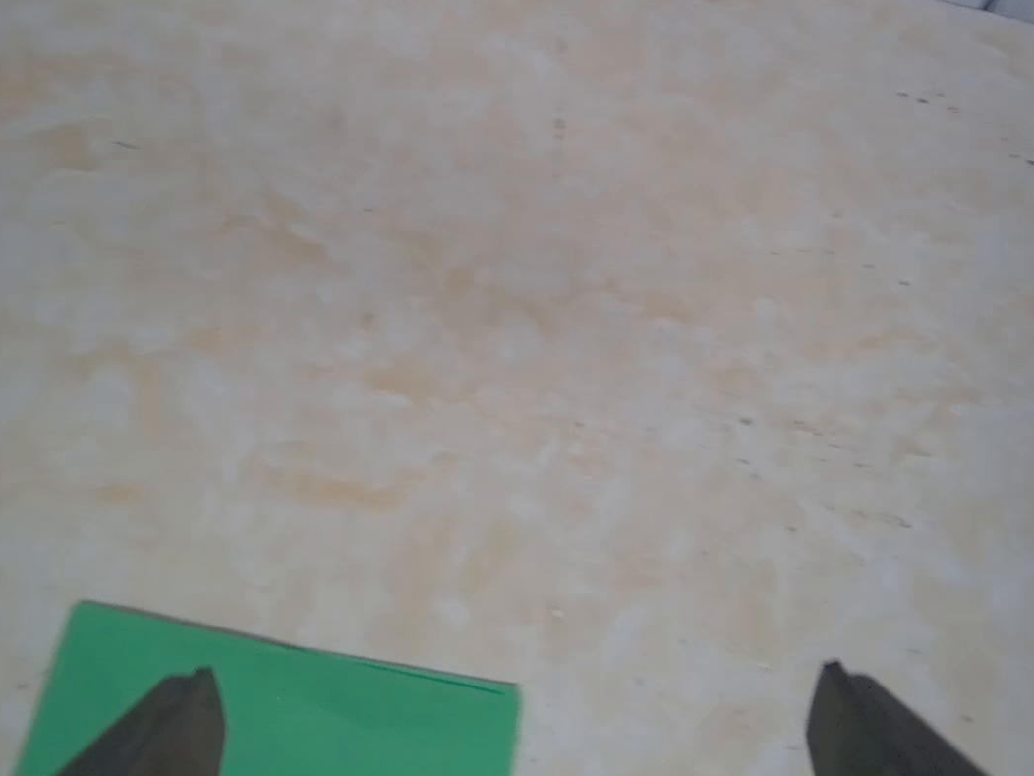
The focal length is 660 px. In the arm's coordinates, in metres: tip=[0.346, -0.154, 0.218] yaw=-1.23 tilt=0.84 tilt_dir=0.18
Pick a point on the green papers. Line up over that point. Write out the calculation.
Green papers: pixel (347, 770)
Going straight down, the gripper lands at: (416, 619)
Gap right in the picture ≈ -0.025 m
Gap up in the picture ≈ -0.050 m
Picture right, in the arm's axes = (cos(yaw), sin(yaw)) = (cos(-1.23), sin(-1.23)) = (0.334, -0.942)
Picture up, in the arm's axes = (-sin(yaw), cos(yaw)) = (0.942, 0.334)
Move = gap right × picture right + gap up × picture up = -0.025 × (0.334, -0.942) + (-0.050) × (0.942, 0.334) = (-0.055, 0.007) m
Goal = tip + move = (0.346, -0.154) + (-0.055, 0.007) = (0.291, -0.147) m
Length of the move = √((-0.055)² + 0.007²) = 0.055 m
Lined up before moving (within 0.02 m)? 0.055 ≥ 0.02, so no
